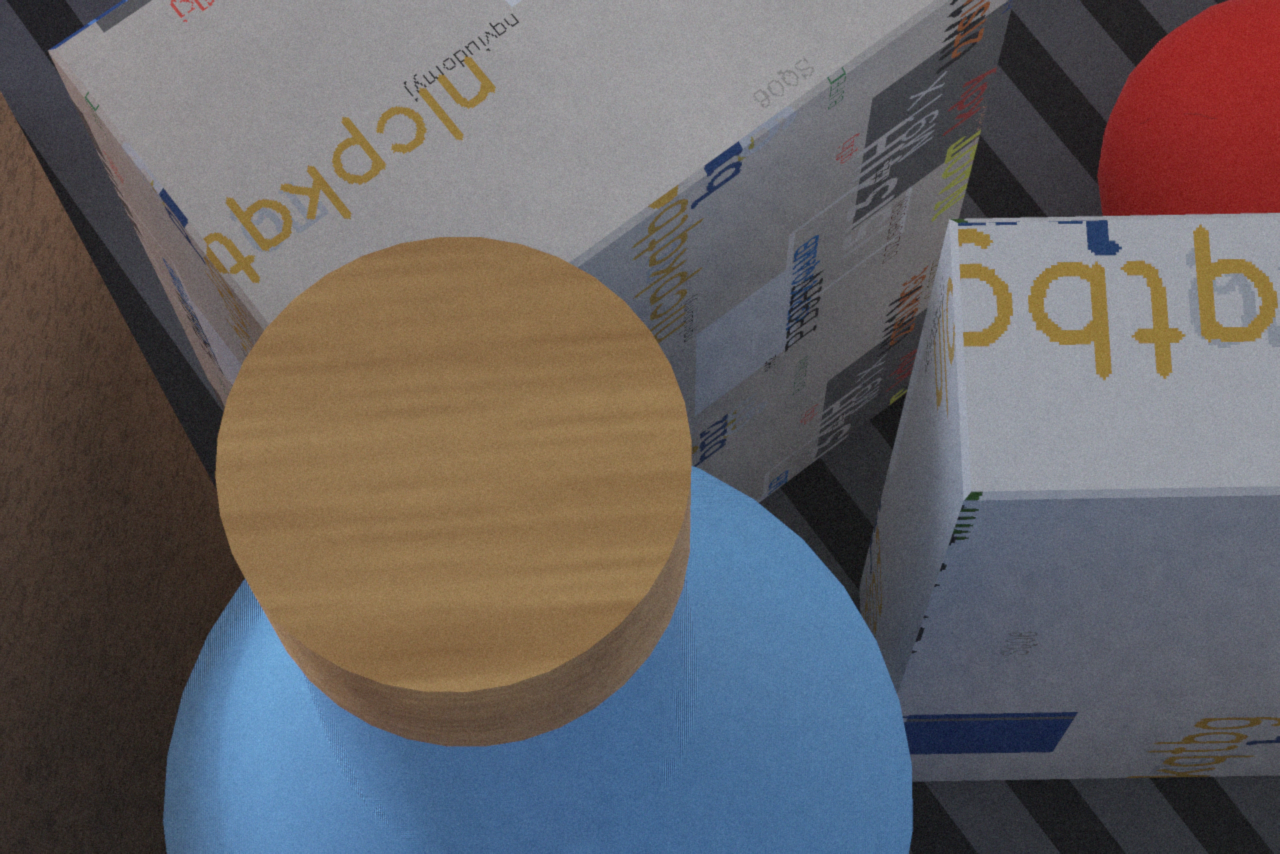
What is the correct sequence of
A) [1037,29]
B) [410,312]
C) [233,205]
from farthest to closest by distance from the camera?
[1037,29]
[233,205]
[410,312]

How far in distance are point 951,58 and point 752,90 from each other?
0.116ft

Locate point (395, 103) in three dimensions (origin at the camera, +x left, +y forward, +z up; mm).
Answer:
(29, 333, 38)

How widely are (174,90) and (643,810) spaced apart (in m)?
0.134

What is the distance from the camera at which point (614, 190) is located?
330 mm

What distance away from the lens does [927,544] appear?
360 millimetres

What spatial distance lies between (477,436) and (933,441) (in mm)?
176

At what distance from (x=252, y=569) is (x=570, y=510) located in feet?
0.066

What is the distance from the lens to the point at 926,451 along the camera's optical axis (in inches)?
14.13

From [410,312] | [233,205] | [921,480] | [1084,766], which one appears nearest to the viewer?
[410,312]

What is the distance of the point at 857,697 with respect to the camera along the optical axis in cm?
27.9

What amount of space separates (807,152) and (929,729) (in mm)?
119

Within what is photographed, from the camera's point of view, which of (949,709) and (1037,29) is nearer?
(949,709)

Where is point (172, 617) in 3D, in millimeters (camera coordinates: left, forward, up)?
(70, 426, -28)

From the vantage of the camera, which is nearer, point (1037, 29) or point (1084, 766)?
point (1084, 766)

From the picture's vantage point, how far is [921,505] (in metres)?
0.367

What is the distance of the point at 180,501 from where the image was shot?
16.28 inches

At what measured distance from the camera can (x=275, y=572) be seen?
6.98 inches

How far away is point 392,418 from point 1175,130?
300 mm

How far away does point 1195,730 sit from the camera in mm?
439

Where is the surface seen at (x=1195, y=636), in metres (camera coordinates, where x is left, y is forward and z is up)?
(-0.074, 0.379, -0.028)

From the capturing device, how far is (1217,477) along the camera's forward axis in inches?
12.41

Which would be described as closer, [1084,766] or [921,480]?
[921,480]
